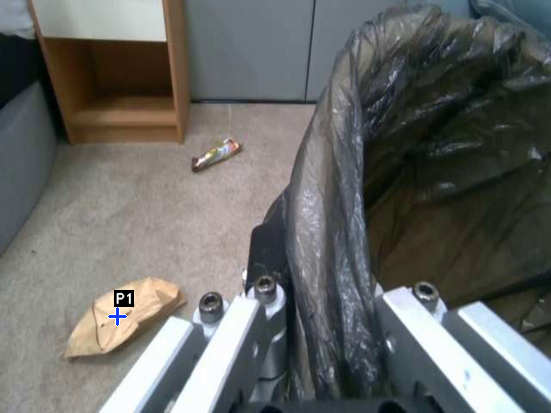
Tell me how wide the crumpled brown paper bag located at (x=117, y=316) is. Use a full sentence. A grasp on the crumpled brown paper bag located at (x=117, y=316) requires a jaw opening of about 9.0 centimeters.
